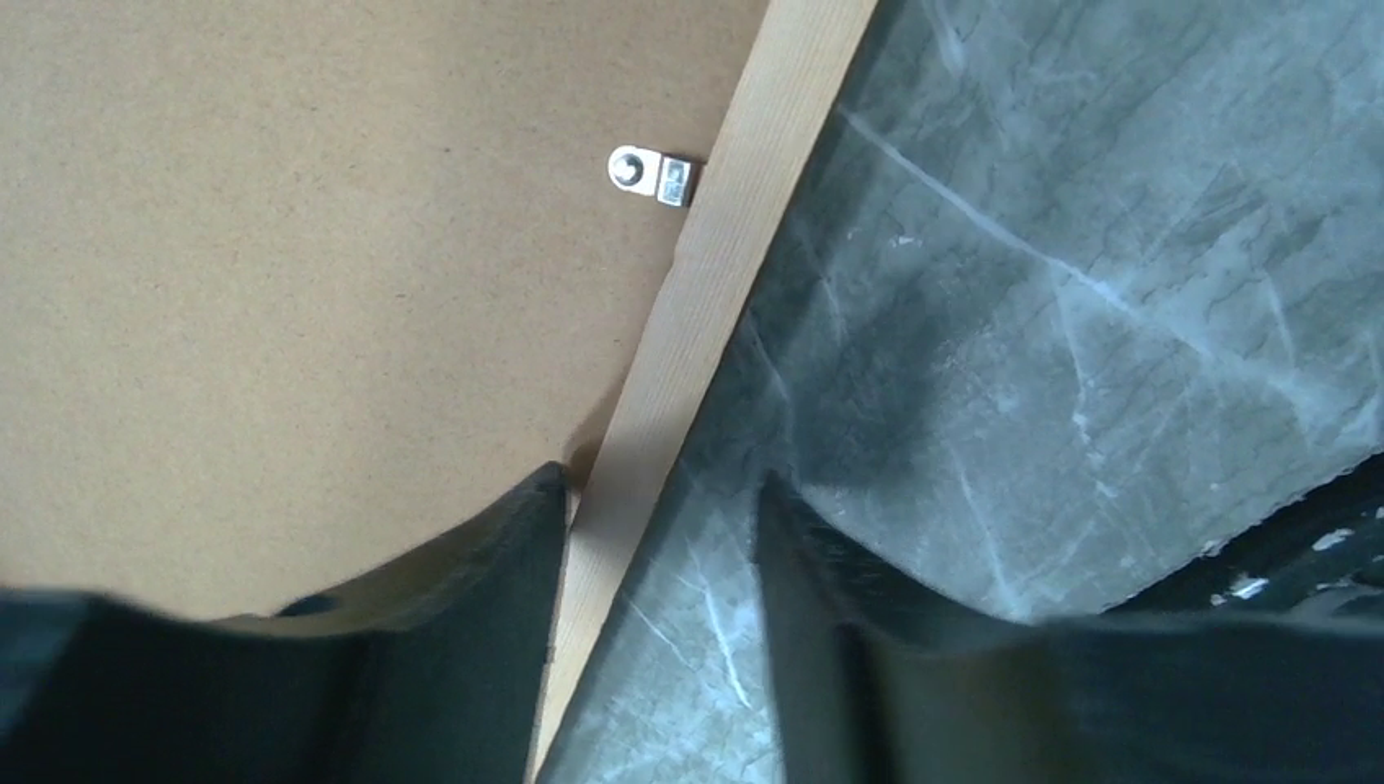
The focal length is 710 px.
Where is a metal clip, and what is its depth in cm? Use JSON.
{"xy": [647, 172], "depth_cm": 12.4}
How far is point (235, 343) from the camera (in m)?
0.16
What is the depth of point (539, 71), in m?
0.12
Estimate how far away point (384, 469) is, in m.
0.17
